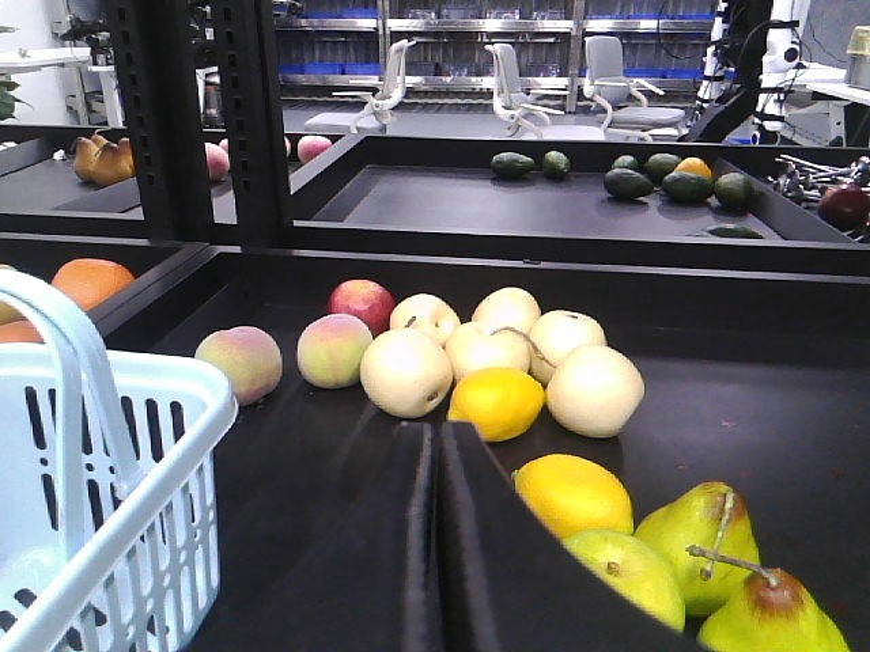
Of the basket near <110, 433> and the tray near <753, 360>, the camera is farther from the tray.
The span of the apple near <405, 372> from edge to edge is 3.3 inches.
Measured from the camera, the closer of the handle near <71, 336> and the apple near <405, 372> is the handle.
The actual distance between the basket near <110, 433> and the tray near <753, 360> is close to 26.1 inches.
